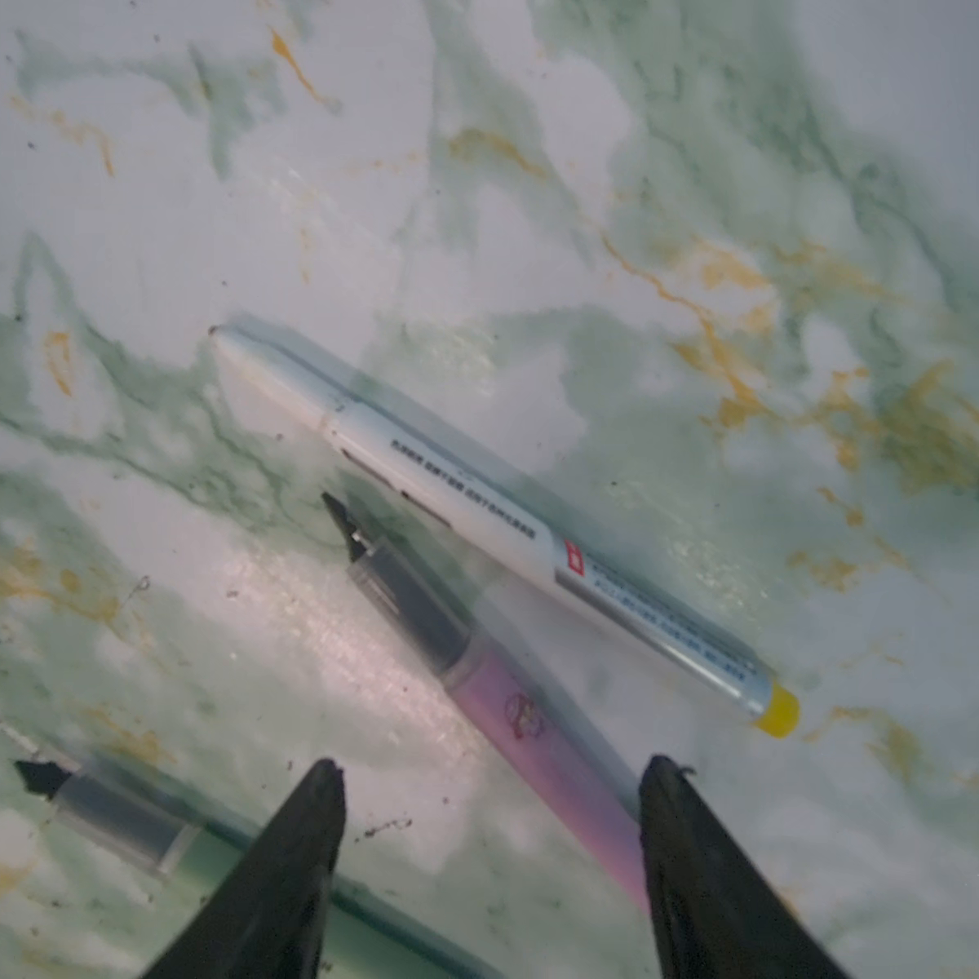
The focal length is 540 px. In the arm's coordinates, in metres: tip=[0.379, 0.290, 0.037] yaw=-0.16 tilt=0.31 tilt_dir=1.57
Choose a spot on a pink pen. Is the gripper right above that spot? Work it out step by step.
Pink pen: at (519, 704)
Where the gripper would land: (481, 737)
Offset right in the picture ≈ 0.007 m
Offset up in the picture ≈ 0.006 m
Picture right, in the arm's axes = (cos(yaw), sin(yaw)) = (cos(-0.16), sin(-0.16)) = (0.987, -0.159)
Picture up, in the arm's axes = (-sin(yaw), cos(yaw)) = (0.159, 0.987)
Move = offset right * picture right + offset up * picture up = 0.007 * (0.987, -0.159) + 0.006 * (0.159, 0.987) = (0.008, 0.005) m
New position = tip + move = (0.379, 0.290) + (0.008, 0.005) = (0.387, 0.295) m
Length of the move = sqrt(0.008^2 + 0.005^2) = 0.009 m
Lined up (within 0.02 m)? 0.009 < 0.02, so yes
